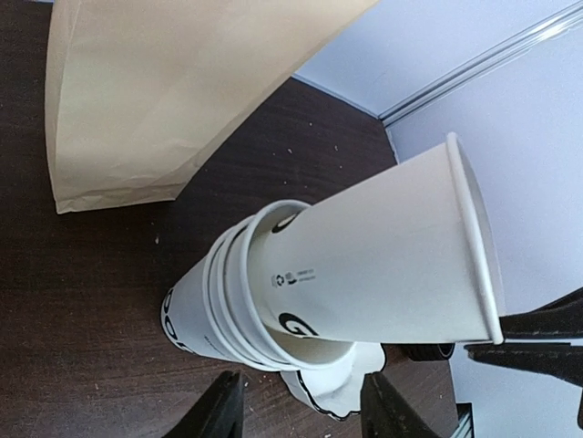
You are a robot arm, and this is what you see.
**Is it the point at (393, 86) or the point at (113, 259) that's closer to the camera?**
The point at (113, 259)

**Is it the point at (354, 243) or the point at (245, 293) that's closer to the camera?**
The point at (354, 243)

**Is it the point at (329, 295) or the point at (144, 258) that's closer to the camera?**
The point at (329, 295)

